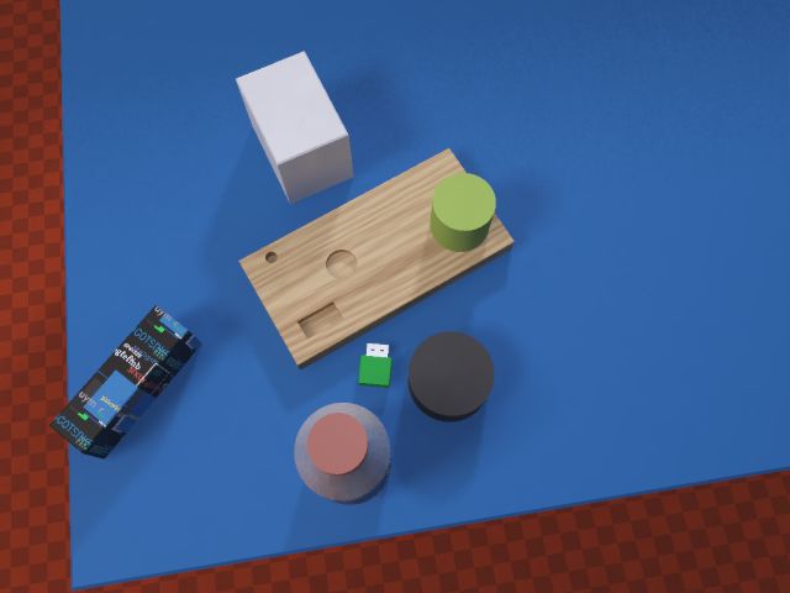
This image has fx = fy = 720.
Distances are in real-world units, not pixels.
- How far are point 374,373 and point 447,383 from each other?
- Roughly 0.05 meters
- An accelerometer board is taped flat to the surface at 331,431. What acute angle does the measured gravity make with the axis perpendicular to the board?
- Roughly 0 deg
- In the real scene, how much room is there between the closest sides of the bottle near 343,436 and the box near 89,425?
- Roughly 0.10 meters
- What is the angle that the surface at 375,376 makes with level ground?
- Roughly 1 deg
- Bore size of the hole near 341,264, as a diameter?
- Roughly 0.02 meters
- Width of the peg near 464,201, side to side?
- Roughly 0.04 meters
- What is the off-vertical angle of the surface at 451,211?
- Roughly 90 deg
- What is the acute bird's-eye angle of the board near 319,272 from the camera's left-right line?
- Roughly 31 deg
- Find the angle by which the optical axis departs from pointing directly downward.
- Roughly 18 deg
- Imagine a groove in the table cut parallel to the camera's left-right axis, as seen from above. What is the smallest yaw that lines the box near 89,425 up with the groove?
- Roughly 53 deg
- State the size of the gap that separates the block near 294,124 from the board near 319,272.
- Roughly 0.02 meters
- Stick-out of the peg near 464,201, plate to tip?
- Roughly 0.04 meters
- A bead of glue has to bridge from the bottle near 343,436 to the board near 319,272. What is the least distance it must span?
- Roughly 0.04 meters
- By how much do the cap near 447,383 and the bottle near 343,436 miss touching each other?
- Roughly 0.03 meters
